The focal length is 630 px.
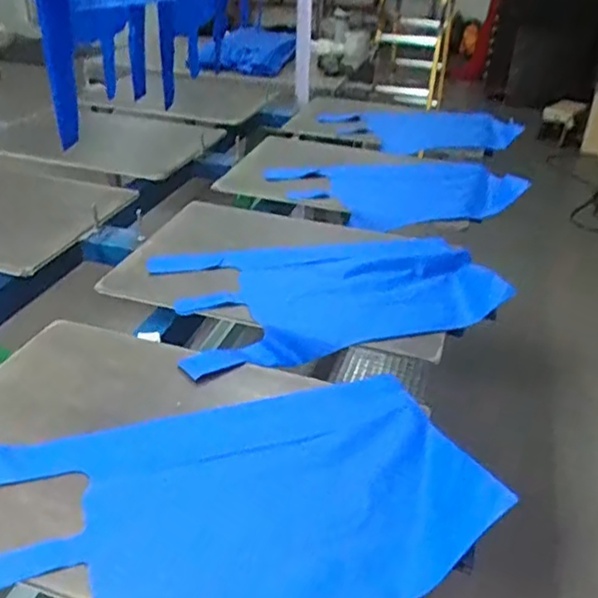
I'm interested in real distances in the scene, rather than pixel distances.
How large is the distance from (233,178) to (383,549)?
1056 millimetres

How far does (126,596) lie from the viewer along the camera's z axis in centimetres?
61.7

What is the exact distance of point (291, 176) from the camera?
1.57m

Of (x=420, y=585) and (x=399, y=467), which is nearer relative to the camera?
(x=420, y=585)

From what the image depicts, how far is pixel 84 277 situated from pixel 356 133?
1115mm

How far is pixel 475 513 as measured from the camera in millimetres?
676

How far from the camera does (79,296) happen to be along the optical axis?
120.4 cm

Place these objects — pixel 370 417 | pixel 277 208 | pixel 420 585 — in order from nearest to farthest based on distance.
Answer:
pixel 420 585 → pixel 370 417 → pixel 277 208

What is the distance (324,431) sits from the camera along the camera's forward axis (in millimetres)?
805

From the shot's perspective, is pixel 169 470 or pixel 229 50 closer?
pixel 169 470

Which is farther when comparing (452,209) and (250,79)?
(250,79)

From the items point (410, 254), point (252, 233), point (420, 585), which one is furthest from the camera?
point (252, 233)

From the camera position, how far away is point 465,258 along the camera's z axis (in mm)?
1199

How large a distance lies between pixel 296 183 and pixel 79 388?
849 millimetres

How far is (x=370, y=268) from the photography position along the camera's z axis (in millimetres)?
1172

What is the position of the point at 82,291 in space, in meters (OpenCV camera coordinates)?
(-0.412, -0.015, 1.200)

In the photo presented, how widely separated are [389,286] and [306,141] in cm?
101.1

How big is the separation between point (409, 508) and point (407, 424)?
0.14 metres

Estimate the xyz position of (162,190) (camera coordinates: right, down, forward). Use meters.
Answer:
(-0.337, -0.270, 1.560)

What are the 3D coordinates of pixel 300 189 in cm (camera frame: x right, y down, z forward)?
(0.3, -27.4, 157.6)

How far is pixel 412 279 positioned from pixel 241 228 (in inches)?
18.36

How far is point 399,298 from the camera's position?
3.692ft

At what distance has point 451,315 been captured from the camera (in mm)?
1090
